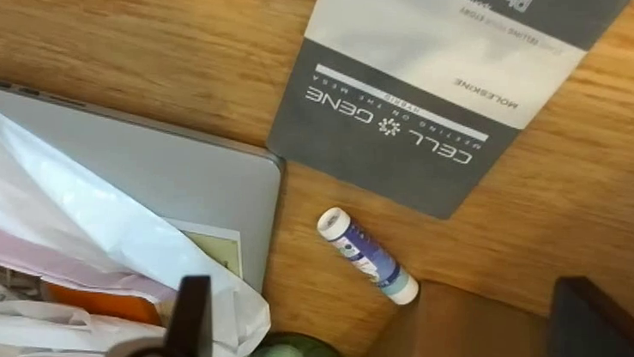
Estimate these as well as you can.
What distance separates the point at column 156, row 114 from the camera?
41.4 cm

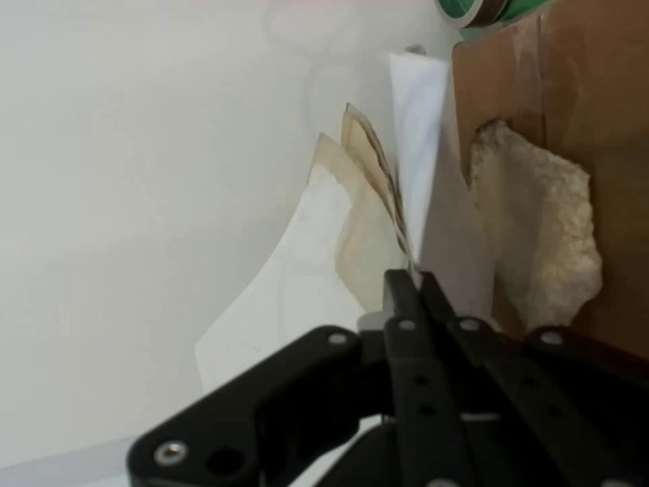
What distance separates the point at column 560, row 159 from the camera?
20.7 cm

